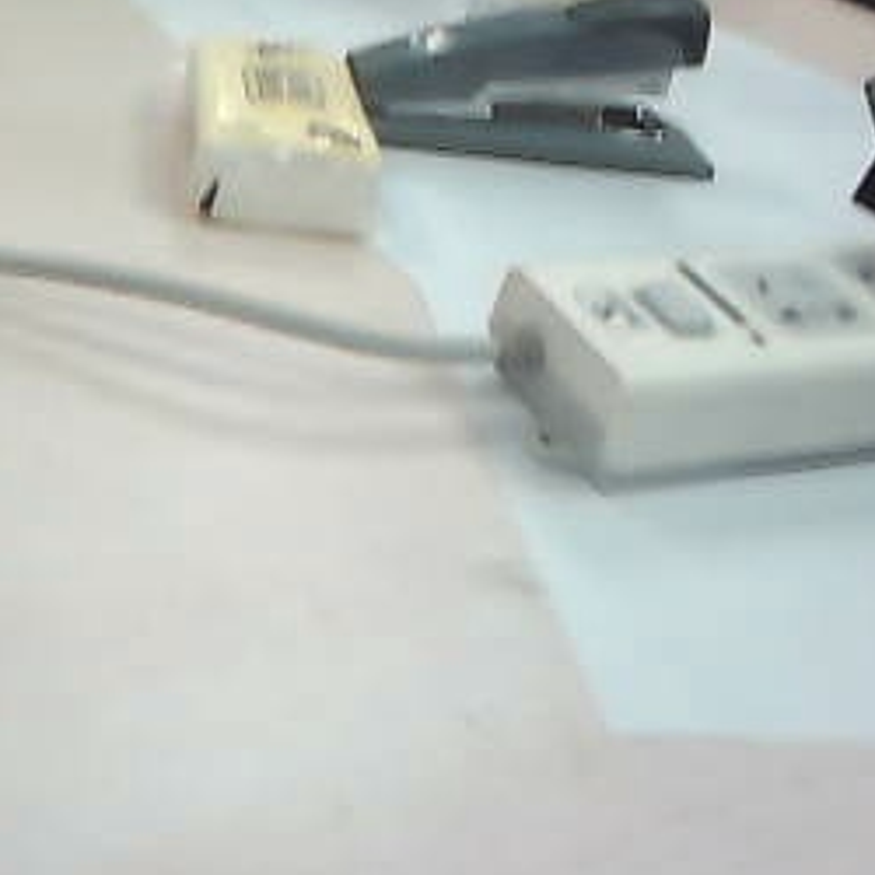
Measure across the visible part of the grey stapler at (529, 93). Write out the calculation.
Physical size ≈ 5.0 cm
Edge pixels: (527, 8), (531, 158)
Size in the image = √((531 - 527)² + (158 - 8)²) = 150 px
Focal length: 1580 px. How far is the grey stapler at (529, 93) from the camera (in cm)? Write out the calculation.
Depth = focal length × physical size / size in the image = 1580 × 5.0 / 150 = 52.7 cm
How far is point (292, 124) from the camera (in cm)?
46.6
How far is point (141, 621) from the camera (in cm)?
32.6
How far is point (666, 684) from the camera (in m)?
0.338
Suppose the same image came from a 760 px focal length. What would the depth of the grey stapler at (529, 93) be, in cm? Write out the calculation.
Depth = focal length × physical size / size in the image = 760 × 5.0 / 150 = 25.3 cm
